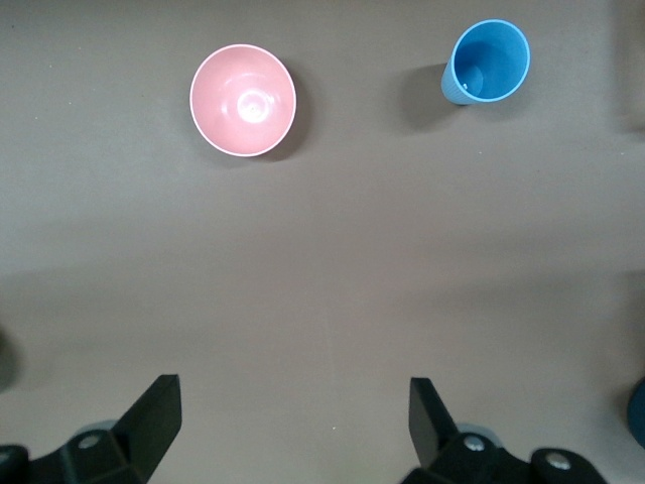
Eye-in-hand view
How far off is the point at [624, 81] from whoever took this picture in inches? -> 19.9 inches
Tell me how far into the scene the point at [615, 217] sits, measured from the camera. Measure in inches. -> 21.1 inches
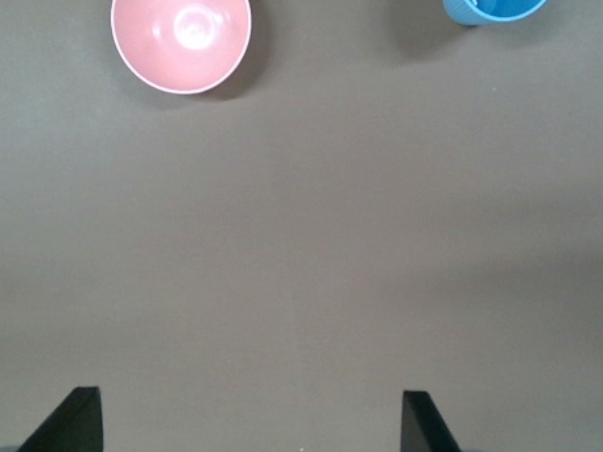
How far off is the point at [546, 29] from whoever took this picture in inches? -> 20.3 inches
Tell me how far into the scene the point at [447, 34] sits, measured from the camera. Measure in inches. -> 20.5 inches
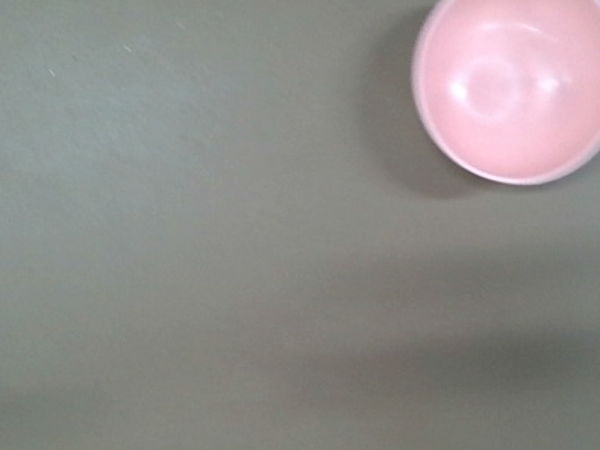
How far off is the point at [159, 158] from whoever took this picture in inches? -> 17.3 inches
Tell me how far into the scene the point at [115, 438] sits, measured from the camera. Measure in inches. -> 18.0 inches
